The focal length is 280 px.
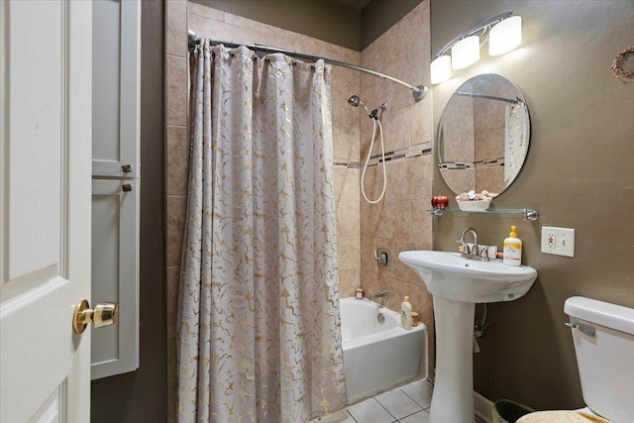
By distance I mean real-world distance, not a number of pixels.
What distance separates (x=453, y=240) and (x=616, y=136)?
32.4 inches

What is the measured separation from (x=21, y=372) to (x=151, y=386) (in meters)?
0.98

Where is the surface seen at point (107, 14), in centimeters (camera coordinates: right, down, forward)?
(-74, -69, 97)

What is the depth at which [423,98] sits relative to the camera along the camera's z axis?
183cm

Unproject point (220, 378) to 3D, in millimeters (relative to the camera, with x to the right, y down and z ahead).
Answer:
(-425, 736, 1210)

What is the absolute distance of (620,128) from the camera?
3.34 ft

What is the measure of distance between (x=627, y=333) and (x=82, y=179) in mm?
1572

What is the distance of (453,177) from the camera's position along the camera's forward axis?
165 cm

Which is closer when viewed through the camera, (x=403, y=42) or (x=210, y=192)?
(x=210, y=192)

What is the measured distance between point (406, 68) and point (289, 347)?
195cm

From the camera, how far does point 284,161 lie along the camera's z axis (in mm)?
1333

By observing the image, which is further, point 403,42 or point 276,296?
point 403,42

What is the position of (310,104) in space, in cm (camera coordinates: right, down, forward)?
(-3, -57, 146)

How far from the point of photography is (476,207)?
1.46 m

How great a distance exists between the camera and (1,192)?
0.33 m

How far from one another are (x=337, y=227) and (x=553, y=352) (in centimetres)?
149

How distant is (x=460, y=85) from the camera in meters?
1.62

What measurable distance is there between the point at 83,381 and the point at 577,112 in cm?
182

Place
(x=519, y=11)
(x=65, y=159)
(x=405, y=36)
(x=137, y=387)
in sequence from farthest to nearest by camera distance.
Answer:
(x=405, y=36)
(x=519, y=11)
(x=137, y=387)
(x=65, y=159)

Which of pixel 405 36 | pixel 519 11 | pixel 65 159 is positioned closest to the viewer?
pixel 65 159

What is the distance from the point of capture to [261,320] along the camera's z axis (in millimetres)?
1336

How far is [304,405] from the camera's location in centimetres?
137
